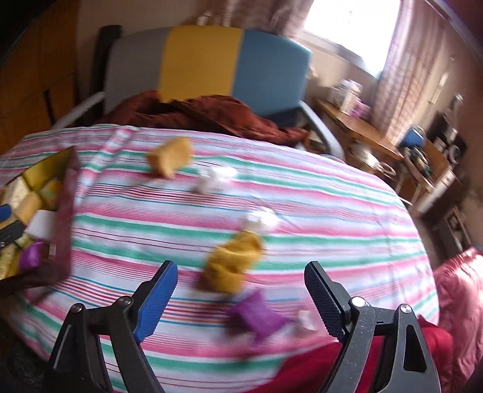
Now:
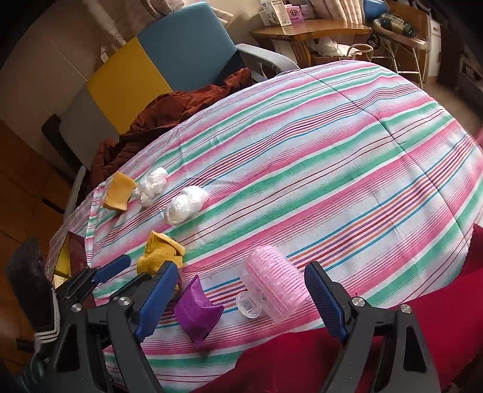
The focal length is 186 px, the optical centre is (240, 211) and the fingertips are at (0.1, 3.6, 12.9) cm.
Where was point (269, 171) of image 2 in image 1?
[321, 233]
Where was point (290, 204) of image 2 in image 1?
[329, 262]
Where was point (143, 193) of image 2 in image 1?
[211, 180]
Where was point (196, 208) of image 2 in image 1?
[268, 229]
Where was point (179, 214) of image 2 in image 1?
[259, 228]
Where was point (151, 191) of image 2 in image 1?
[215, 183]
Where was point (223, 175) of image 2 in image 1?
[288, 215]
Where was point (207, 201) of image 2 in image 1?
[272, 228]
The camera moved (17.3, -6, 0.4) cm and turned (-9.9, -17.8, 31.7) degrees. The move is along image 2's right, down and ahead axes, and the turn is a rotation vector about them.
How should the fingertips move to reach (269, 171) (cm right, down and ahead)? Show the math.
Same point in image 1: (321, 233)
Lens distortion: too large to triangulate
Depth by eye ≈ 23.7 cm
Right of the camera = (x − centre x) × depth ÷ focal length = (269 − 240) × 23.7 ÷ 186 = 3.7 cm
Down from the camera = (y − centre y) × depth ÷ focal length = (171 − 211) × 23.7 ÷ 186 = -5.1 cm
Offset = (right, down, depth) − fingertips = (3.7, -5.1, 23.7) − (0.1, 3.6, 12.9) = (3.6, -8.7, 10.8) cm
Is that point where the fingertips would close? no
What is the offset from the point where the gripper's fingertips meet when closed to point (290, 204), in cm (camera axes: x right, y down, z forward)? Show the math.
Same point in image 1: (329, 262)
Lens distortion: too large to triangulate
Depth by eye ≈ 20.7 cm
Right of the camera = (x − centre x) × depth ÷ focal length = (290 − 240) × 20.7 ÷ 186 = 5.6 cm
Down from the camera = (y − centre y) × depth ÷ focal length = (204 − 211) × 20.7 ÷ 186 = -0.8 cm
Offset = (right, down, depth) − fingertips = (5.6, -0.8, 20.7) − (0.1, 3.6, 12.9) = (5.5, -4.4, 7.8) cm
Is that point where the fingertips would close? no
